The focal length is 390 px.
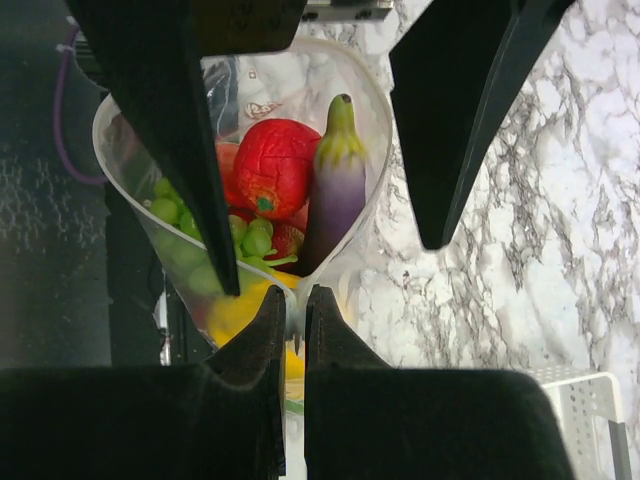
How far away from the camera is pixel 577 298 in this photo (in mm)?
572

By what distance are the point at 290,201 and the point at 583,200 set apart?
1.718 feet

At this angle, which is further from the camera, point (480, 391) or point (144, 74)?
point (144, 74)

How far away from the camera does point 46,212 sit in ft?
1.437

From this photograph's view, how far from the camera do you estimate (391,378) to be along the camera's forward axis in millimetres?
32

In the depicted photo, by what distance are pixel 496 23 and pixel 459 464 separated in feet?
0.338

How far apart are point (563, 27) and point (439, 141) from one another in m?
0.642

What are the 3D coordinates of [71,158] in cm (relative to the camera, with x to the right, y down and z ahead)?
(-28.9, -9.7, 44.5)

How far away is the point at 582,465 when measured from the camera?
53.1 cm

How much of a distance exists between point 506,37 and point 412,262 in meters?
0.441

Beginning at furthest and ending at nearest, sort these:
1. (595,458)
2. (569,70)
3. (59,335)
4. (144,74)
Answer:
(569,70), (595,458), (59,335), (144,74)

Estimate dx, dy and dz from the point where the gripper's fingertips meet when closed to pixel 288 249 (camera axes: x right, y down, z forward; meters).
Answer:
(-0.019, -0.015, 0.138)

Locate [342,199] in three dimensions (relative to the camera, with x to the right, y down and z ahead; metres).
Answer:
(0.012, -0.027, 0.246)

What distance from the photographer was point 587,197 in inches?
23.00

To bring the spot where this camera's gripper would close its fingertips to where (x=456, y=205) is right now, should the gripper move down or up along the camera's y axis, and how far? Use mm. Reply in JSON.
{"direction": "up", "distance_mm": 32}

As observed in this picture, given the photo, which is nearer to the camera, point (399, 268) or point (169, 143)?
point (169, 143)

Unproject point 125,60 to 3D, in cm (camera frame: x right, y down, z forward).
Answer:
(-3.7, -3.5, 7.3)

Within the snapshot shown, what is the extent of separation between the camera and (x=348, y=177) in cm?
24.1

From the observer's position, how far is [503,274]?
549 mm

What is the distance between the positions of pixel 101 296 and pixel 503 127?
0.574 metres

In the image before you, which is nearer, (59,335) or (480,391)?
(480,391)

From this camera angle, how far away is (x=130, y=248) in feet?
1.488

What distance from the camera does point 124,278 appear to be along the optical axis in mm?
451

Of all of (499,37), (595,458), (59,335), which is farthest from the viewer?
(595,458)

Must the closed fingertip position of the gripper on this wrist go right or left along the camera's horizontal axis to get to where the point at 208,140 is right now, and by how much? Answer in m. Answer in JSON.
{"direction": "left", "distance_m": 0.020}

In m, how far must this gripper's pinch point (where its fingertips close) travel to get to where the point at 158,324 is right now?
0.367

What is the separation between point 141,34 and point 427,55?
0.286 feet
